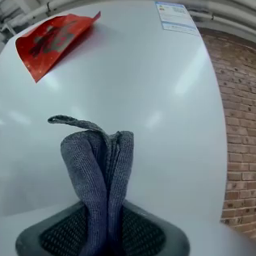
(1) Tell me which of the cloth at 96,165 and the fridge at 170,124 is more distant from the lens.
Solution: fridge
(2) In this picture, how far from the camera is the red paper at 53,40 in inches? Digits only.
Solution: 6.8
(3) Is the spot at pixel 51,83 more remote from the camera than the spot at pixel 150,136? Return a boolean.
Solution: true
(4) The spot at pixel 178,45 — depth in inches? Digits only.
Solution: 6.5
(5) Need to know the nearer one: the spot at pixel 117,238 or the spot at pixel 212,183.
Solution: spot at pixel 117,238
(6) For this image, determine the depth of the spot at pixel 36,207. (in inches) Digits only.
Solution: 4.1
